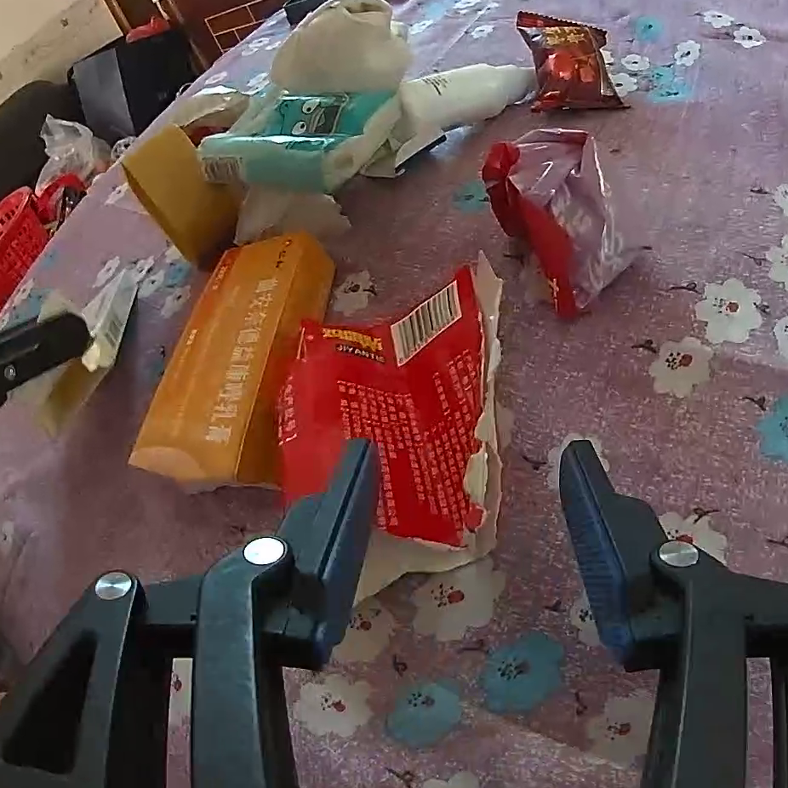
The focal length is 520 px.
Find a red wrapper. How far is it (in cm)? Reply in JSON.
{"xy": [562, 232], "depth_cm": 15.5}
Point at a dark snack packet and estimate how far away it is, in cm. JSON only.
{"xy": [570, 66], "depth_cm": 23.8}
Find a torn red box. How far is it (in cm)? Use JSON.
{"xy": [400, 411], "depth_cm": 14.7}
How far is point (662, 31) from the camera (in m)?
0.289
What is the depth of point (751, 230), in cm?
17.3
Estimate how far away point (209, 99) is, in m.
0.231
